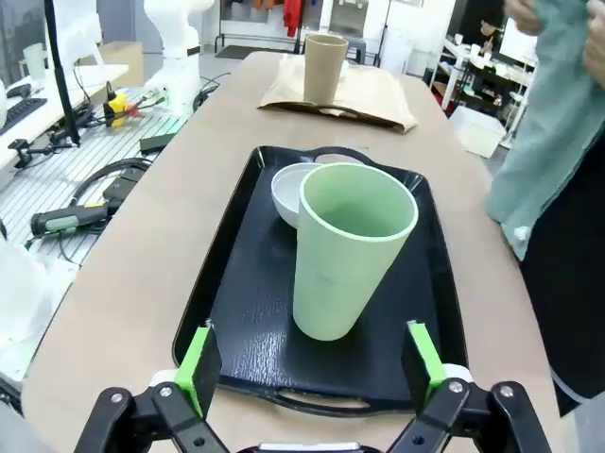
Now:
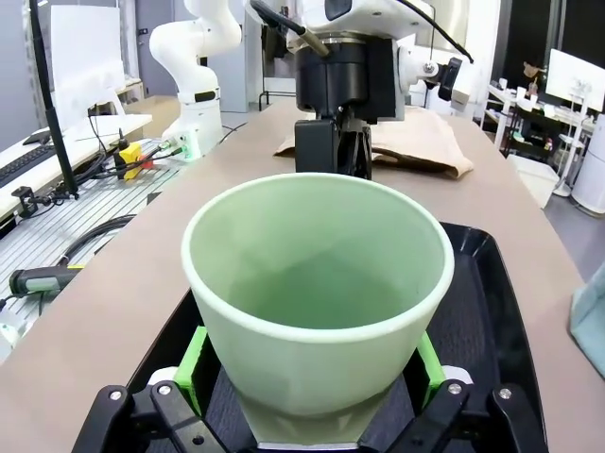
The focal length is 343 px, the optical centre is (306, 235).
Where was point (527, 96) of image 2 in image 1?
[481, 54]
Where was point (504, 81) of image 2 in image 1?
[459, 37]
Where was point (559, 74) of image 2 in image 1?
[514, 36]
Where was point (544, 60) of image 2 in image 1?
[502, 20]
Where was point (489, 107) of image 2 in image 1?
[442, 59]
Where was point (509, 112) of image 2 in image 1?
[462, 67]
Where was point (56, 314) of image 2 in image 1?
[113, 237]
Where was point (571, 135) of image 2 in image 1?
[521, 94]
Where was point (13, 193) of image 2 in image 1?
[10, 146]
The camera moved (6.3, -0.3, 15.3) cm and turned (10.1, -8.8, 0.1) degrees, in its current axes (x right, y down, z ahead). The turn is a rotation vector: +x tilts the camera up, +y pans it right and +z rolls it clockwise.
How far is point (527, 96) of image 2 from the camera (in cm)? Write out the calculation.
Same point in image 1: (481, 54)
Lens distortion: too large to triangulate
Depth by eye ≈ 252.5 cm
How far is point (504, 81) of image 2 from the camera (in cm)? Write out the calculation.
Same point in image 1: (459, 37)
Lens distortion: too large to triangulate
Depth by eye ≈ 280.0 cm
